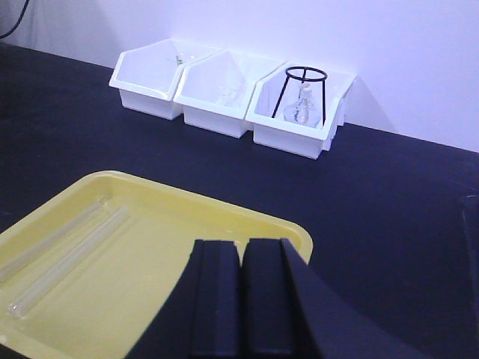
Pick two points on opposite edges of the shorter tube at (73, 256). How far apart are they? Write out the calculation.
True size ≈ 18.5 cm
Endpoints: (11, 315), (124, 209)
Size in the image = √((124 - 11)² + (315 - 209)²) = 155 px
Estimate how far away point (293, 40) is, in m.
0.823
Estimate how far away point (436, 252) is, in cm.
49.7
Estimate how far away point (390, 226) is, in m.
0.535
